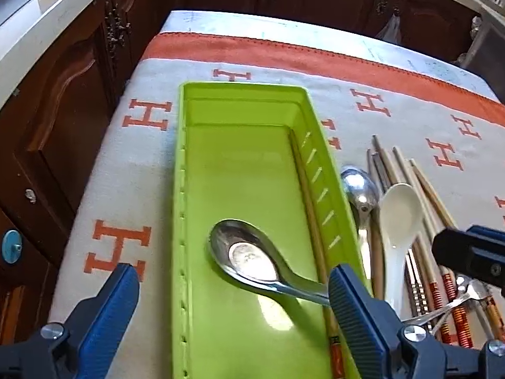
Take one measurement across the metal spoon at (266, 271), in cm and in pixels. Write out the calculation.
Real size ≈ 3.4 cm
Opposite edges: (250, 291), (280, 254)
Apparent size = √((280 − 250)² + (291 − 254)²) = 48 px
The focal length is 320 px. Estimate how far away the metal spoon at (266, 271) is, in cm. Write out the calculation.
Depth = focal length × real size ÷ apparent size = 320 × 3.4 ÷ 48 = 22.7 cm
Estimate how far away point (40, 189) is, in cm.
34.4
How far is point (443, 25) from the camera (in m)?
0.81
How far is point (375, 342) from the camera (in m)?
0.07
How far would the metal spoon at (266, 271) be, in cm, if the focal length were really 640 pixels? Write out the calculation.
Depth = focal length × real size ÷ apparent size = 640 × 3.4 ÷ 48 = 45.3 cm
